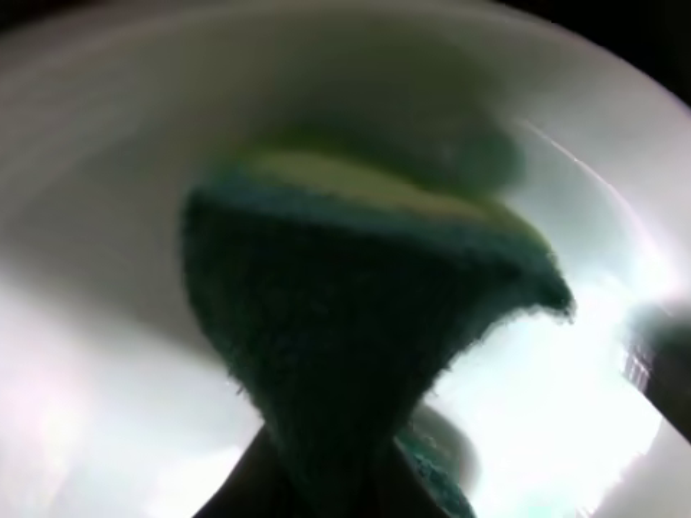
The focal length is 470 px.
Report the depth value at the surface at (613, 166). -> ~3.5 in
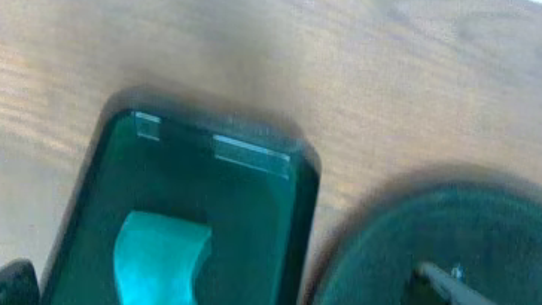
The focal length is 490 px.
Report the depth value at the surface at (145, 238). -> ~14.3 in
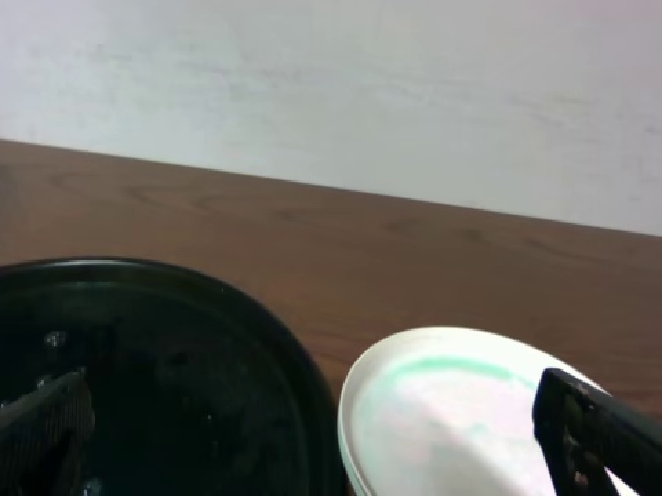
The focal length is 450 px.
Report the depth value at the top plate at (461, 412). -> ~11.9 in
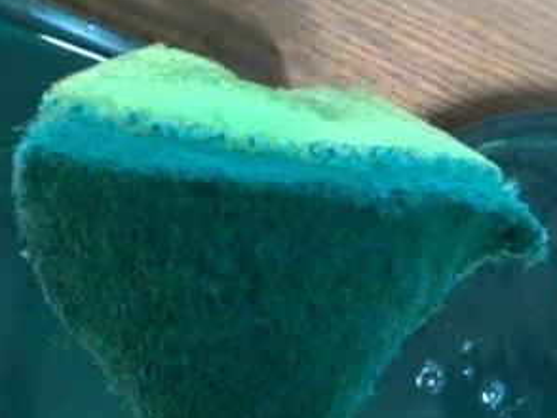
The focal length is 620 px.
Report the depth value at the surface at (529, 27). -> ~14.4 in
